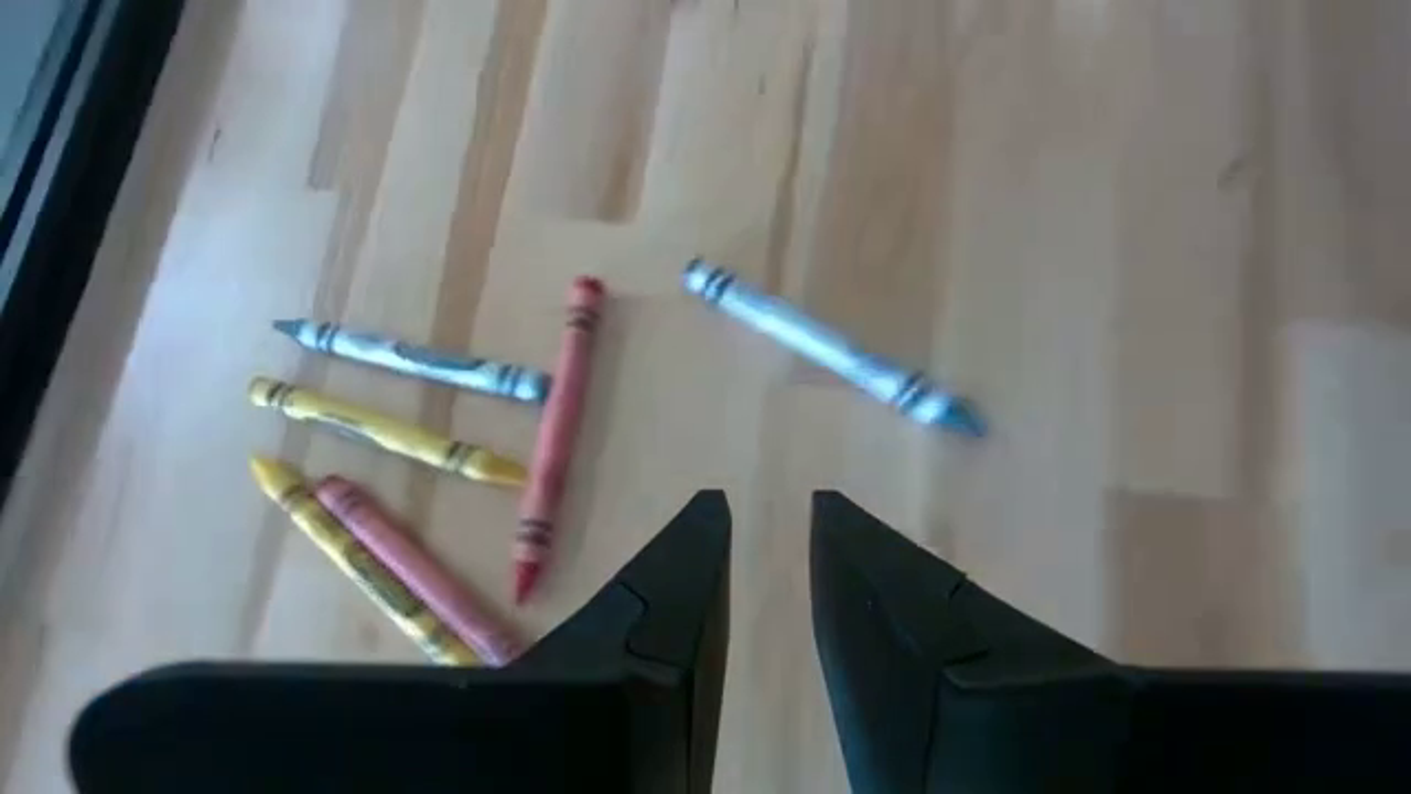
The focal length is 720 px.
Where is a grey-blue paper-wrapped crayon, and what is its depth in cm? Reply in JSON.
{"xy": [898, 384], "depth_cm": 18.7}
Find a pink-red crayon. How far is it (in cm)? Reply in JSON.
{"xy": [541, 497], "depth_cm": 19.4}
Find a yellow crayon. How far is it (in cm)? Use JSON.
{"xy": [464, 459], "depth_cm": 19.9}
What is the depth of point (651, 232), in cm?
21.4
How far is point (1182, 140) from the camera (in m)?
0.20
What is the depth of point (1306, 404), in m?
0.18
